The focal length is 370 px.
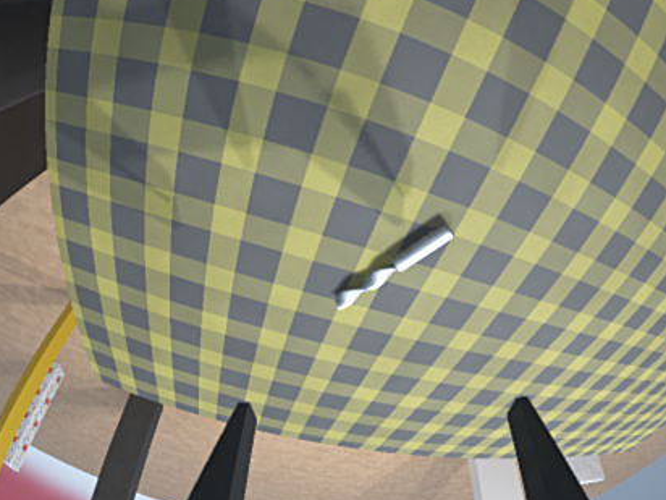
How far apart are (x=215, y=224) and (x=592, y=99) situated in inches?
7.39

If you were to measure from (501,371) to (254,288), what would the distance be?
0.593 ft

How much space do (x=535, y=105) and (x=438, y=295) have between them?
0.364ft

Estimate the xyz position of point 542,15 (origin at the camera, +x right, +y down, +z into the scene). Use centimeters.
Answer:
(8.1, -9.4, 10.8)

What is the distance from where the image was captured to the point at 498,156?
146mm

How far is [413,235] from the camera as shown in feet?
0.567

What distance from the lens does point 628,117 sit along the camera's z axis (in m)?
0.126

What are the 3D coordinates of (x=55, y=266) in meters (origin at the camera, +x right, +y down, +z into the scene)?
(-1.097, 0.059, 1.162)

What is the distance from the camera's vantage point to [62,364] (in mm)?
1592

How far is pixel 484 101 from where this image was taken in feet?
0.436

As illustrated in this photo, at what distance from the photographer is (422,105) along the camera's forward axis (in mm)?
137

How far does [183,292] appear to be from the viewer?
0.204 meters

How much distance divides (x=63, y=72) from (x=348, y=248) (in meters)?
0.169

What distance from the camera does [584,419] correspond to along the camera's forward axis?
290mm

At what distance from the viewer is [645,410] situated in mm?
292

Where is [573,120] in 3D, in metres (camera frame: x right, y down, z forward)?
(0.106, -0.059, 0.132)

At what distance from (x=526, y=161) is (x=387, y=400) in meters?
0.196
